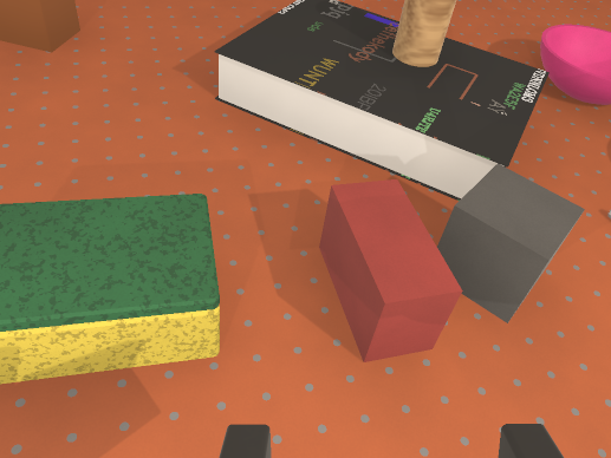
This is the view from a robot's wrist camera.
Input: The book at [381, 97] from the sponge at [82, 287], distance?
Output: 19.7cm
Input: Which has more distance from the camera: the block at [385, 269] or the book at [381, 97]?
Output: the book
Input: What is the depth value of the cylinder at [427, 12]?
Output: 31.6cm
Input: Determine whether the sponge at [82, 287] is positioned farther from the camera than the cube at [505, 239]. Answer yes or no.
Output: no
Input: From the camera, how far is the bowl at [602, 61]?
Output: 43.1cm
